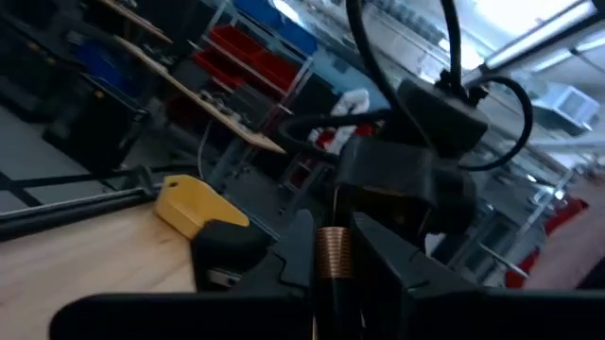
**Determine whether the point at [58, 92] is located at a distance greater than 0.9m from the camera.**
Yes.

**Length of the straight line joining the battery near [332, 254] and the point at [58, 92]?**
Approx. 2.76m.

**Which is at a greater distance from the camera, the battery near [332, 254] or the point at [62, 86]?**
The point at [62, 86].

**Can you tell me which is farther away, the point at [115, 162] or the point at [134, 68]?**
The point at [134, 68].

